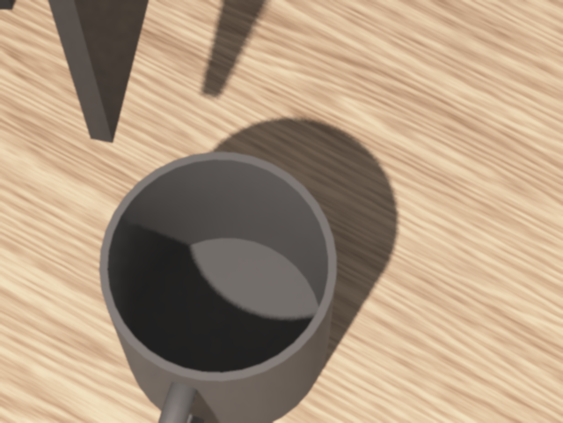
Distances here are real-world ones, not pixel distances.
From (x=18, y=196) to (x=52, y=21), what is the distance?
0.081 meters

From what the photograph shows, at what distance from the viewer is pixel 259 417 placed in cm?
68.1

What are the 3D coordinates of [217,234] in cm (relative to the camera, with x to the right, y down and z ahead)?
(-2.7, 1.0, 71.8)

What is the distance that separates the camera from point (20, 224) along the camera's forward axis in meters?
0.729

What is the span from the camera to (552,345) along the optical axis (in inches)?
28.09

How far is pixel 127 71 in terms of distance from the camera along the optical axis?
59.8 centimetres

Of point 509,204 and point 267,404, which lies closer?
point 267,404

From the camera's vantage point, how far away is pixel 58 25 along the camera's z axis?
503 millimetres

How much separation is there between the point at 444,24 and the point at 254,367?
0.220 m

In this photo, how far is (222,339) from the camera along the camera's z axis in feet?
2.329

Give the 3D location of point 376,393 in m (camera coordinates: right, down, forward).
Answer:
(0.039, 0.074, 0.707)

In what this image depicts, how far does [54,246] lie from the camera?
72.6 cm

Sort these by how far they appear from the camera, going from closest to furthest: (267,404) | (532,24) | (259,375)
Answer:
1. (259,375)
2. (267,404)
3. (532,24)

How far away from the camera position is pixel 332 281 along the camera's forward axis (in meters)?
0.614

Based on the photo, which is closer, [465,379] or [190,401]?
[190,401]

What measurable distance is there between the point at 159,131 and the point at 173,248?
57 millimetres

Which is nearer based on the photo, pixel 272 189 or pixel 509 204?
pixel 272 189

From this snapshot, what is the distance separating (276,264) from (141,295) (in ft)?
0.189

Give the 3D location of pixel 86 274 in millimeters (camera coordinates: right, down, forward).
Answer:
(-82, 26, 722)

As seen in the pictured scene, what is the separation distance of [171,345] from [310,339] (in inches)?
4.40

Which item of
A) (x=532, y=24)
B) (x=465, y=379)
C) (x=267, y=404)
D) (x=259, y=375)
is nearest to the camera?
(x=259, y=375)

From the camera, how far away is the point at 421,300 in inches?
28.31

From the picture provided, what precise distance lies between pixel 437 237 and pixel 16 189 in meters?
0.180
